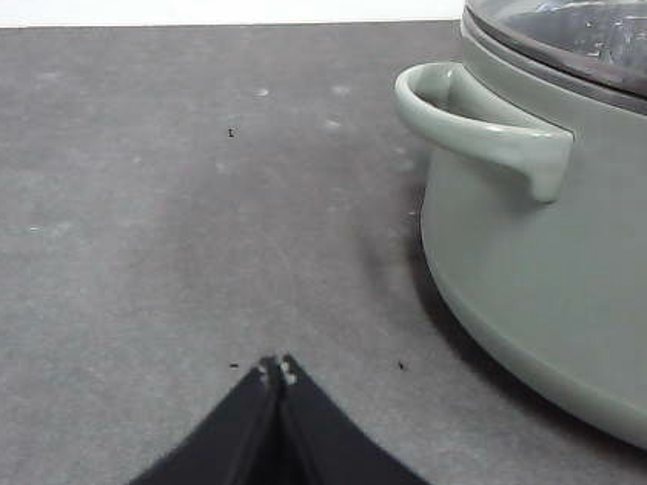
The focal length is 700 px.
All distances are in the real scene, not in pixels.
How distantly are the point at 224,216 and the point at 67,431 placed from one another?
172 mm

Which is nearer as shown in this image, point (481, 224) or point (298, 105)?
point (481, 224)

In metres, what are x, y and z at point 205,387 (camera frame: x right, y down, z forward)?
(-0.049, 0.061, 0.291)

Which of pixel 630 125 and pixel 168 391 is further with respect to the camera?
pixel 168 391

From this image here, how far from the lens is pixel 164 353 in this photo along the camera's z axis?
0.307 metres

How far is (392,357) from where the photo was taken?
1.020 ft

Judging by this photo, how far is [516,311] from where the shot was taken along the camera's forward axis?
0.877 ft

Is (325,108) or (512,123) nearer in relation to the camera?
(512,123)

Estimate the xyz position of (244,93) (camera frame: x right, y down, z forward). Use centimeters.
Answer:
(-6.6, -12.5, 57.9)

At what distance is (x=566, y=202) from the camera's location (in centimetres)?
23.3

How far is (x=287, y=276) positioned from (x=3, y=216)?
17.7cm

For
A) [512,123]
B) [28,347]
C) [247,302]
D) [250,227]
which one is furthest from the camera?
[250,227]

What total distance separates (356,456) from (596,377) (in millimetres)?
182

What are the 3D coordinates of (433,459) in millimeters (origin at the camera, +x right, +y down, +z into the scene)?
(41, 81, 265)

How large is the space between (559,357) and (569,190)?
0.064 m

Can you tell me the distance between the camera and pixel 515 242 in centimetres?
25.6

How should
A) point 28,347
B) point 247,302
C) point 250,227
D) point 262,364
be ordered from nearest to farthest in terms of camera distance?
point 262,364 < point 28,347 < point 247,302 < point 250,227

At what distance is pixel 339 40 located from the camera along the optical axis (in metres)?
0.706

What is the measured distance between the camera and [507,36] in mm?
245

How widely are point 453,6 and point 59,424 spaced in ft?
2.128

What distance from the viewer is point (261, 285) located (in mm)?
353

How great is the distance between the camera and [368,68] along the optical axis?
0.634 metres

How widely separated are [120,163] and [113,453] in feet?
0.816
